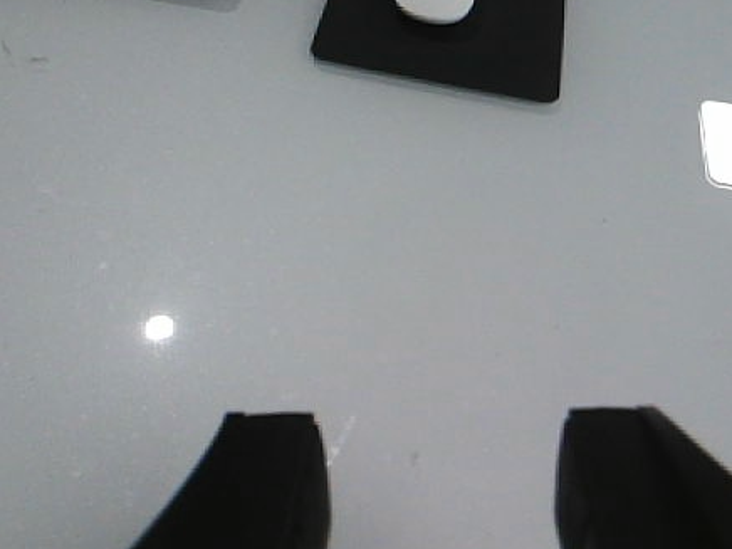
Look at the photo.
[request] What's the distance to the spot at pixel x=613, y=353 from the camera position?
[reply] approximately 417mm
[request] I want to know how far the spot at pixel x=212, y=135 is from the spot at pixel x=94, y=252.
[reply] approximately 100mm
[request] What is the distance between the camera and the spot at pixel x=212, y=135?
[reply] approximately 485mm
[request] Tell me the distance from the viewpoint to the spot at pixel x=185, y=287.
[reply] approximately 422mm
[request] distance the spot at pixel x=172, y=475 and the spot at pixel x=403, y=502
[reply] approximately 100mm
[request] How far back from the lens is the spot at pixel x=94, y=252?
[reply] approximately 431mm
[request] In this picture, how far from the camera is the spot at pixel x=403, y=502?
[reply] approximately 365mm
